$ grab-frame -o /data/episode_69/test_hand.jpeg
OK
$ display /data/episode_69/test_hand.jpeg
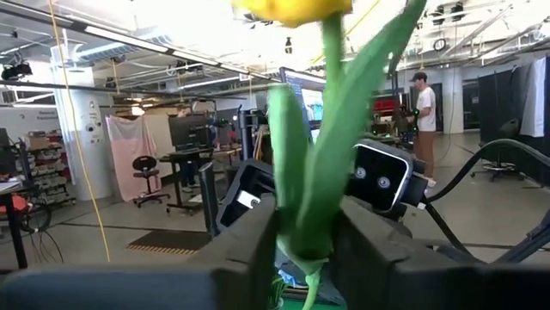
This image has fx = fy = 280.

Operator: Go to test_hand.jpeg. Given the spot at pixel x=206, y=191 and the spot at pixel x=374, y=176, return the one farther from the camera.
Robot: spot at pixel x=206, y=191
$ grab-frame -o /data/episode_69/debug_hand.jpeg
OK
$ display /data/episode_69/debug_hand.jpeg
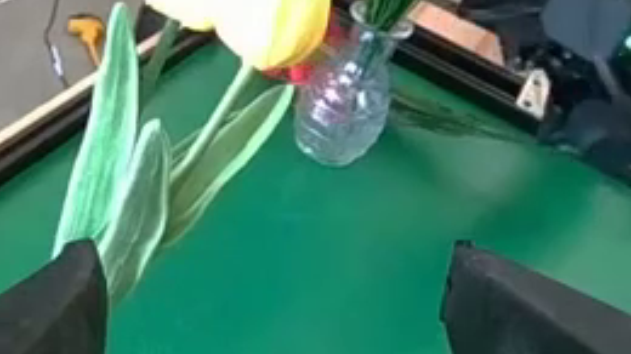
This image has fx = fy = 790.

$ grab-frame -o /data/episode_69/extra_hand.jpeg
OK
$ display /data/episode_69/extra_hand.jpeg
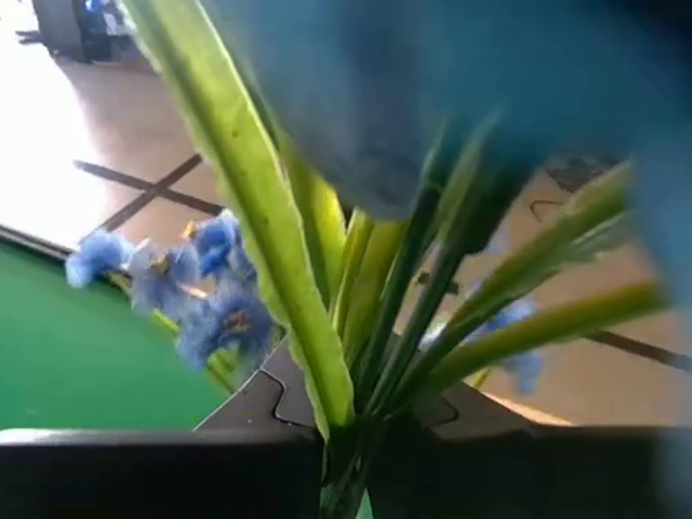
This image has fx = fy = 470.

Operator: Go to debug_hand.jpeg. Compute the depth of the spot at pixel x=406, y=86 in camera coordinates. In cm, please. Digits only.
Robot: 82
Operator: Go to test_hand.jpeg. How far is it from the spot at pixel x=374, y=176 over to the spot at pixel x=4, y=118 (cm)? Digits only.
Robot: 648
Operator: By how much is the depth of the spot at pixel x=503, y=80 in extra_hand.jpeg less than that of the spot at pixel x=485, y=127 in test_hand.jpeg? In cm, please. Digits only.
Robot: 494
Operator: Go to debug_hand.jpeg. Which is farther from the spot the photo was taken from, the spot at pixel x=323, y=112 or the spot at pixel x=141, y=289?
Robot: spot at pixel x=323, y=112
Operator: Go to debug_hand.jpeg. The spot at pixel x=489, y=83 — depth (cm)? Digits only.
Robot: 86
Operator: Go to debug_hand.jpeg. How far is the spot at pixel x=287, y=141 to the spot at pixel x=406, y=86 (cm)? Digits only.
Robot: 19
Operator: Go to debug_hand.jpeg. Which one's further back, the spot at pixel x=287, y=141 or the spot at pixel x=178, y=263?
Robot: spot at pixel x=287, y=141
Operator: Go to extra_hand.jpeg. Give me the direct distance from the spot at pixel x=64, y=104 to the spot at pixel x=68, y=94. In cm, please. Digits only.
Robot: 13
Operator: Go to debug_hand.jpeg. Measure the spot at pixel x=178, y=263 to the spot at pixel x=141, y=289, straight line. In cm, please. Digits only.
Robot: 4
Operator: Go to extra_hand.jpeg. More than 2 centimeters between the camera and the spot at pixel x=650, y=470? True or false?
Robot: True
